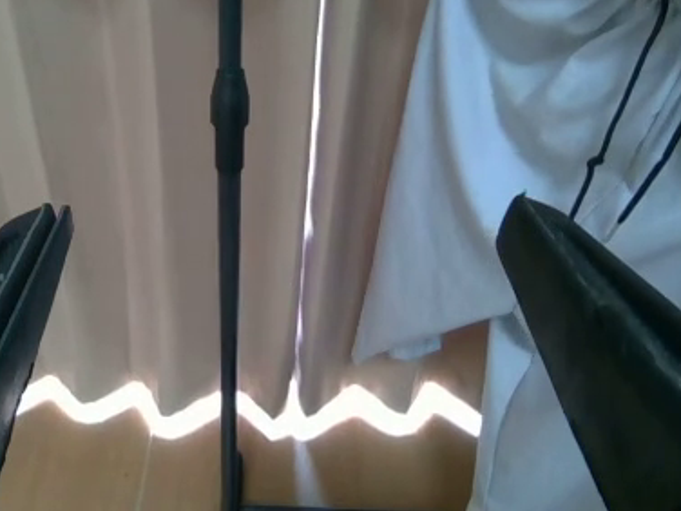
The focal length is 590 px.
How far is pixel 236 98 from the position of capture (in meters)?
0.639

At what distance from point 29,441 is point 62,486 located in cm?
14.1

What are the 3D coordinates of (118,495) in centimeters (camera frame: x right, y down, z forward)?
(-43.8, 47.7, 111.8)

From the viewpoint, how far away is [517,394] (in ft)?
2.509

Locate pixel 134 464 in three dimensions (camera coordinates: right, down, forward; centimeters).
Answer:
(-42.4, 43.4, 117.3)

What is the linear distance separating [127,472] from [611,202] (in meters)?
1.024

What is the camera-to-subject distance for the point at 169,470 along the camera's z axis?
1.173 meters

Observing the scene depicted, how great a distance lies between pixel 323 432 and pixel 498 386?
0.587 metres

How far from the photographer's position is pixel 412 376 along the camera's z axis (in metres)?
1.168

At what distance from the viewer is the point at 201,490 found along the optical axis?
1.154 m

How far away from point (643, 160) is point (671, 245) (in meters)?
0.072

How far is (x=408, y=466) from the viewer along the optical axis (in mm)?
1226

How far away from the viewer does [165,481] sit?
3.790ft

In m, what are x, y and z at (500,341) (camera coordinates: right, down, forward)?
(0.182, 0.100, 0.733)

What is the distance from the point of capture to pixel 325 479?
1.181 meters

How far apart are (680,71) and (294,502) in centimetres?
95.7

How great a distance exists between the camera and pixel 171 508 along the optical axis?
111.5 cm
